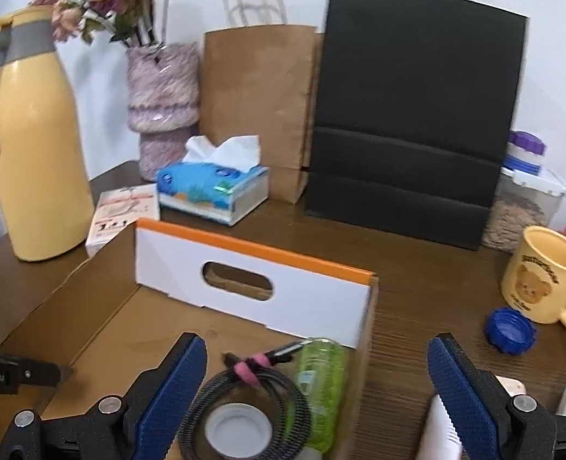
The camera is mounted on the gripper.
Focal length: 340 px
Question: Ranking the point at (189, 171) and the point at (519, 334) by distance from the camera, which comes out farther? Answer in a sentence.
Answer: Comparing the point at (519, 334) and the point at (189, 171), the more distant object is the point at (189, 171).

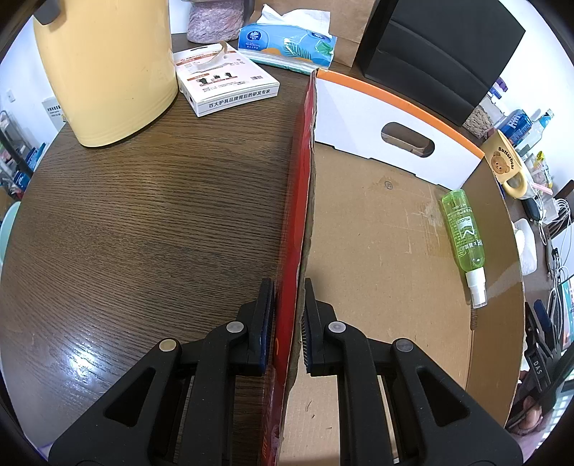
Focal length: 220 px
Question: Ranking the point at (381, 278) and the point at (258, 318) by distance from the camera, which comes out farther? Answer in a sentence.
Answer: Comparing the point at (258, 318) and the point at (381, 278), the more distant object is the point at (381, 278).

